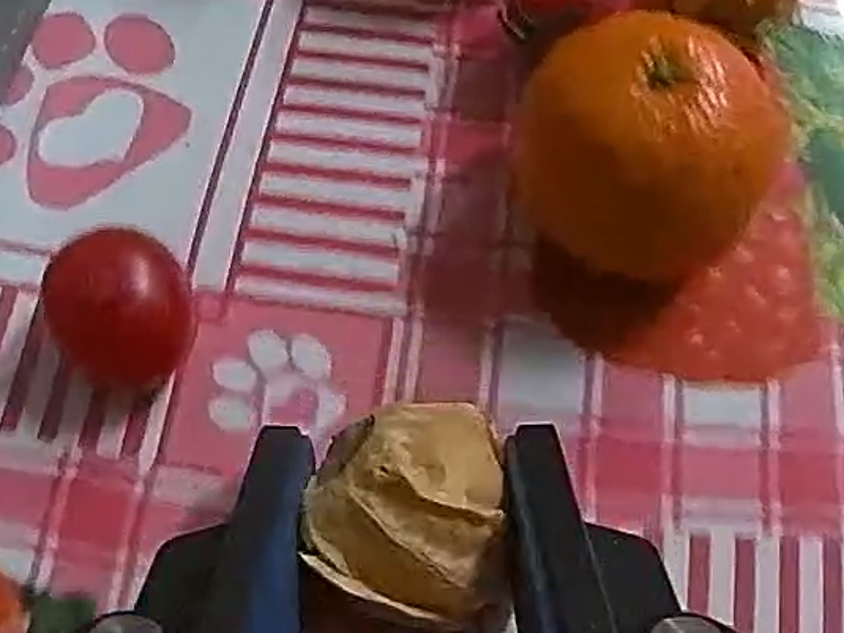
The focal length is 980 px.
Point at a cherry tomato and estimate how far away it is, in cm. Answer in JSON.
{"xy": [114, 297], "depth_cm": 12.7}
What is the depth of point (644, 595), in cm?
8.7
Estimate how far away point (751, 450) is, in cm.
13.2
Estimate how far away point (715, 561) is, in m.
0.123
